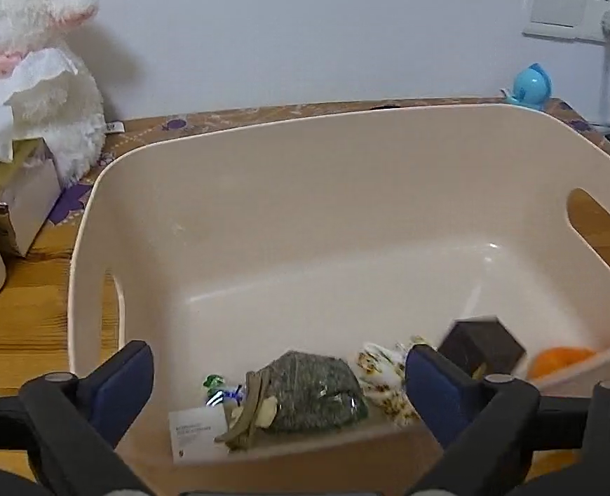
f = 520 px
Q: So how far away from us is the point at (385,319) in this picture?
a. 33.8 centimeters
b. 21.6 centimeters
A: a
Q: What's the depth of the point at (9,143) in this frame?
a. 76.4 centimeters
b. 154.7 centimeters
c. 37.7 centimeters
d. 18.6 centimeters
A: c
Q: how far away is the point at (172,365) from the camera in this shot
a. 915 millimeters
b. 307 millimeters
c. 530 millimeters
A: b
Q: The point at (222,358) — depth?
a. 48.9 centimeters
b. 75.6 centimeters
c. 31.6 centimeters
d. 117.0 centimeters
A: c
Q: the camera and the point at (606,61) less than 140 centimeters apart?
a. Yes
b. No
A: a
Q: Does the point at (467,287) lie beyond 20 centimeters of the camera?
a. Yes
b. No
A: a
